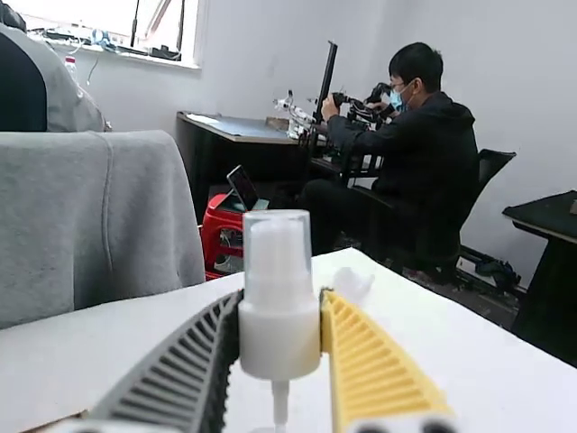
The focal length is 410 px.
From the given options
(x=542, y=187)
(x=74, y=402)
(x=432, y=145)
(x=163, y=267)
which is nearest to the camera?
(x=74, y=402)

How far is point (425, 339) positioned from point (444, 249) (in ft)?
3.942

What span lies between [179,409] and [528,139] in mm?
2794

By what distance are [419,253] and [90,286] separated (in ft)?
4.615

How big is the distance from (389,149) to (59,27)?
1764 mm

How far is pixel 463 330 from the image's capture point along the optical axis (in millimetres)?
648

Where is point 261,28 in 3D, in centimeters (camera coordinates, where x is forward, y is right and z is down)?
(266.5, -19.1, -123.1)

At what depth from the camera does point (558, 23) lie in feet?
7.361

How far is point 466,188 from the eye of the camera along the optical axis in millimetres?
1643

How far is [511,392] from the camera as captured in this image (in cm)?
53.1

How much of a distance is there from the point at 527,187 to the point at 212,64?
2.070m

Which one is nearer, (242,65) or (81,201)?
(81,201)

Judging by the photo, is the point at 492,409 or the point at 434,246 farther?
the point at 434,246

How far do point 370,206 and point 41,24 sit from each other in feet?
6.115

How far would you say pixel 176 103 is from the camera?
251.0 centimetres

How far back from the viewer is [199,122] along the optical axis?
2.334 m

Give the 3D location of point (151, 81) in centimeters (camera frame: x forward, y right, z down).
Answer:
(239.1, -81.4, -79.3)

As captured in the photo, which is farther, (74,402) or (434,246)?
(434,246)

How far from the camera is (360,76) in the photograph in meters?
3.197

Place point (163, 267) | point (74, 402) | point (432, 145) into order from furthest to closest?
1. point (432, 145)
2. point (163, 267)
3. point (74, 402)

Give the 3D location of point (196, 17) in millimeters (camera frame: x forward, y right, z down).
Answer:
(2402, -553, -1173)

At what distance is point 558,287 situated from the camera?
149.0 cm

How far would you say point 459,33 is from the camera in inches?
103.79
